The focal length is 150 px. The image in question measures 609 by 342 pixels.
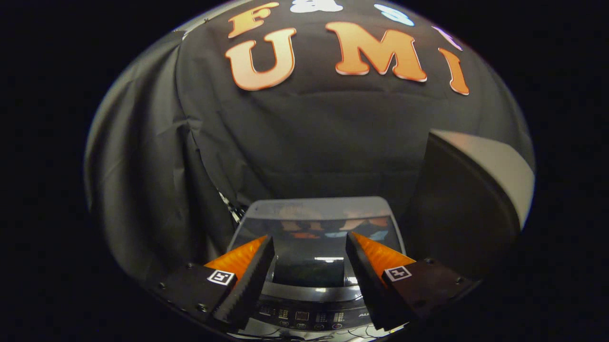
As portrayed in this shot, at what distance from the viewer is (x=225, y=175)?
74.2 cm

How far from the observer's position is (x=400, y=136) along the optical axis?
54.0cm

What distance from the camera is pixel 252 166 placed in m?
0.772

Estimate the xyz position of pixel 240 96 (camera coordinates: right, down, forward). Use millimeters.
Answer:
(-301, -390, 543)

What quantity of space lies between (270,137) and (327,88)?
0.345 meters

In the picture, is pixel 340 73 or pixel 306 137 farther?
pixel 306 137

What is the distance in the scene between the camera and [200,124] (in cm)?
55.4

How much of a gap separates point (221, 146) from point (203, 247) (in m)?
0.593

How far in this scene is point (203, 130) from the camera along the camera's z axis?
57.8cm

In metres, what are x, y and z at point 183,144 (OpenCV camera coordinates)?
(-0.574, -0.153, 0.513)

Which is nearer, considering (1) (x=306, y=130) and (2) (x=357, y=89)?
(2) (x=357, y=89)

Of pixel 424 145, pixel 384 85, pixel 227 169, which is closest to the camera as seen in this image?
pixel 384 85

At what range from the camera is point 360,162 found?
2.120 feet

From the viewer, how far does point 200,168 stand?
0.616 meters

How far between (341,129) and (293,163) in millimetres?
280

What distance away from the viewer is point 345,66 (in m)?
0.411

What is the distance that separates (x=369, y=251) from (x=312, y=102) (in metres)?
0.573
